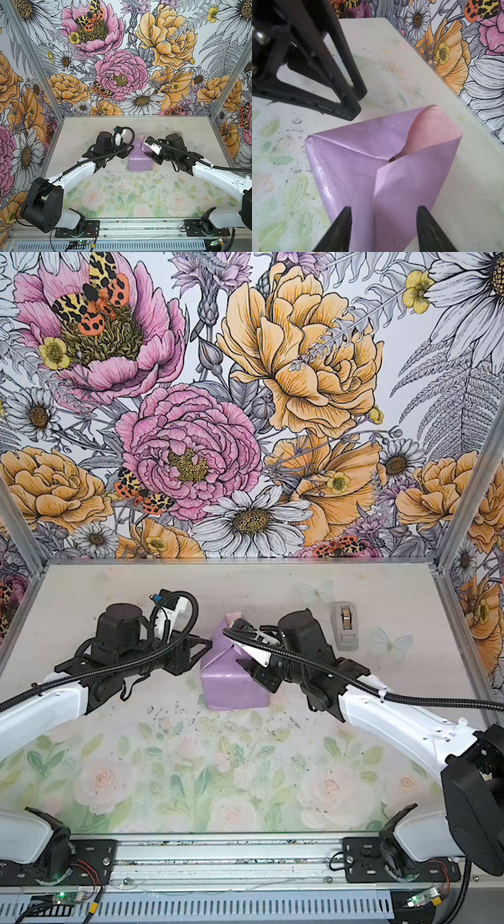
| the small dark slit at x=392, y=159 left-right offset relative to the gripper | 1cm to the right |
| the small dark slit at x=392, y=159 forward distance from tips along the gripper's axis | 5cm |
